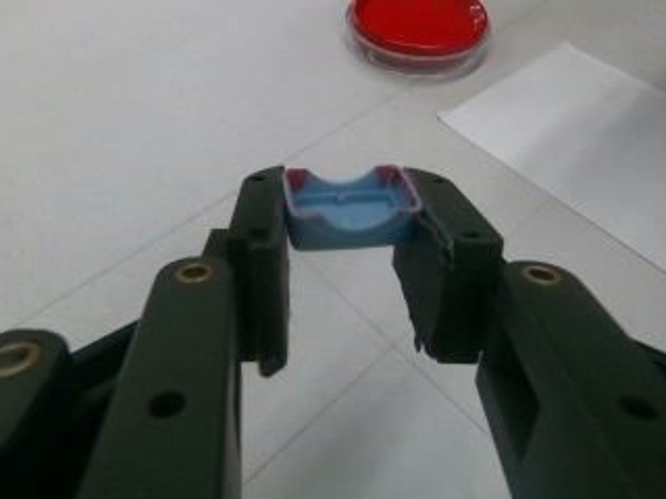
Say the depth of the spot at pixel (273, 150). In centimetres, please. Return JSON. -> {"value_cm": 20.7}
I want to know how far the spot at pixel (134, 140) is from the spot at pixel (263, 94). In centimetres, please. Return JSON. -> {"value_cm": 6.8}
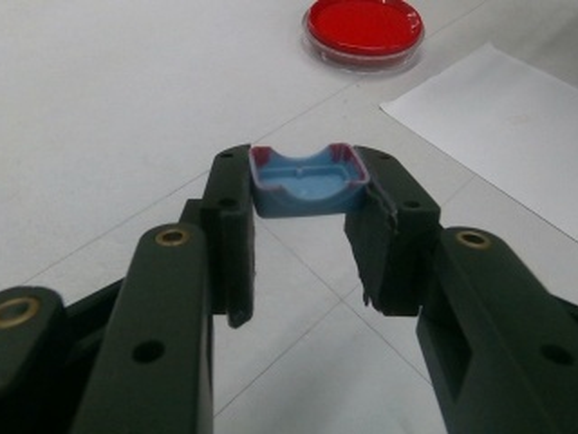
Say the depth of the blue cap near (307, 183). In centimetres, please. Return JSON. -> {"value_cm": 8.0}
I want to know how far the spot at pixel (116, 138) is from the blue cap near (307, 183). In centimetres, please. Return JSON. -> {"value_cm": 16.4}
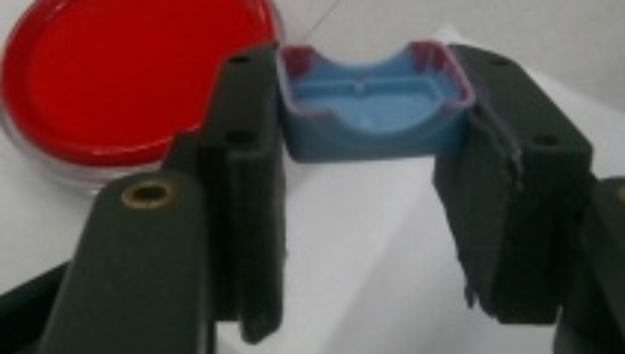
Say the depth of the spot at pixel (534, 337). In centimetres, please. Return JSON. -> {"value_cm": 14.1}
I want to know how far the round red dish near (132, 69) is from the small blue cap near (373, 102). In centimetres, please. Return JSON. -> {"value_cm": 11.1}
